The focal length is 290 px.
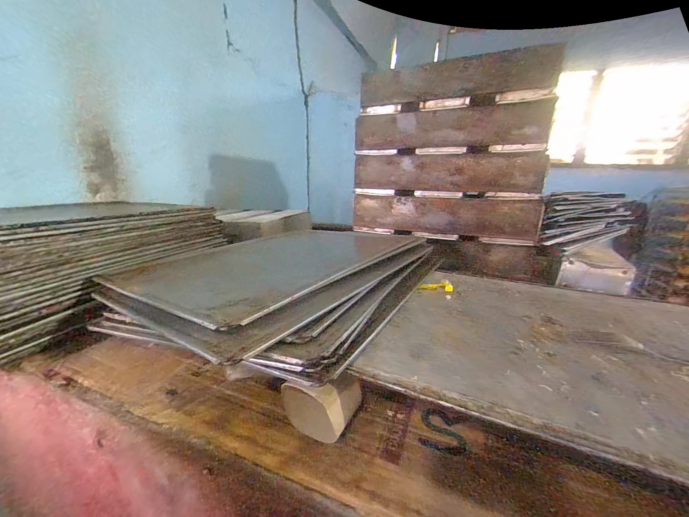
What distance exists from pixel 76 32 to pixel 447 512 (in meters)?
1.049

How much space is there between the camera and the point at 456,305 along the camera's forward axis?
39.0 centimetres

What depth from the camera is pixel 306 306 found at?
0.333 m

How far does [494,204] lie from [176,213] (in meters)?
0.639

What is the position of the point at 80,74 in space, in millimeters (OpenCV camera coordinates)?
(-595, -414, 664)

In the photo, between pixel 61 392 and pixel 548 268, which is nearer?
pixel 61 392

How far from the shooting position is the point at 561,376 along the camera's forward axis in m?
0.253

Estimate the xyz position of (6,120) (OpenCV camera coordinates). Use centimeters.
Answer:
(-66.1, -27.0, 57.6)

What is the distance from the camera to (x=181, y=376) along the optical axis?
0.352 metres

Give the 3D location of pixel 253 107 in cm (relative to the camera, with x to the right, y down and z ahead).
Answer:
(-42.4, -70.4, 137.8)

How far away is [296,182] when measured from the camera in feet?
5.821

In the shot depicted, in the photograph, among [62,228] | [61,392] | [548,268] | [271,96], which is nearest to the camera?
[61,392]

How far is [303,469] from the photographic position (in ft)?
0.817

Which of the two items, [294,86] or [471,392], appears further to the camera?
[294,86]

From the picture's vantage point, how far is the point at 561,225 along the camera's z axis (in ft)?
1.907

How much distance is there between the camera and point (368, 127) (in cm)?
68.7

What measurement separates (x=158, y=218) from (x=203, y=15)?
2.821 feet

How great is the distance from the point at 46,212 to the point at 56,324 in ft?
1.335

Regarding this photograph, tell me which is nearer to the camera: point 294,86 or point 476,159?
point 476,159

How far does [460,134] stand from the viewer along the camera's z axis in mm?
618

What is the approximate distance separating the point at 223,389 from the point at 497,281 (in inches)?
16.79

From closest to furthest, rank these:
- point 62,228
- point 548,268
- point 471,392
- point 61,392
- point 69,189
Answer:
point 471,392
point 61,392
point 62,228
point 548,268
point 69,189

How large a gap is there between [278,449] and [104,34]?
96.9 cm
